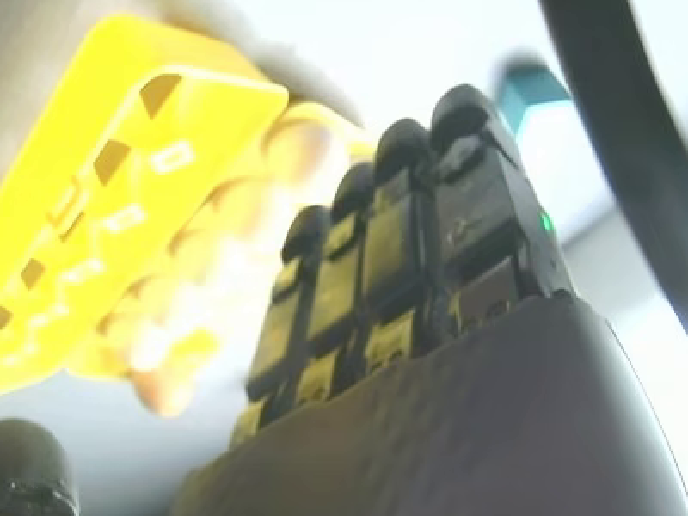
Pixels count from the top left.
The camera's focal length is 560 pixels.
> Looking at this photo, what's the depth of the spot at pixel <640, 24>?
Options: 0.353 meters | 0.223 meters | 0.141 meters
0.353 meters
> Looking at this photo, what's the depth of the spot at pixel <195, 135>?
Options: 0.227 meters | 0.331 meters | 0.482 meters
0.227 meters
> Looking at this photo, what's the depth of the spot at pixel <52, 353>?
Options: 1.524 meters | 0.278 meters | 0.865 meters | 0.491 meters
0.278 meters
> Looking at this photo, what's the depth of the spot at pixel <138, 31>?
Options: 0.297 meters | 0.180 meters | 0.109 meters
0.180 meters
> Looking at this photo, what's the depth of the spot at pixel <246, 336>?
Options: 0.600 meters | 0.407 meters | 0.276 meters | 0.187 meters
0.407 meters
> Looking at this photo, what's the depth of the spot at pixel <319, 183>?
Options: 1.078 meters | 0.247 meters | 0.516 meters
0.247 meters
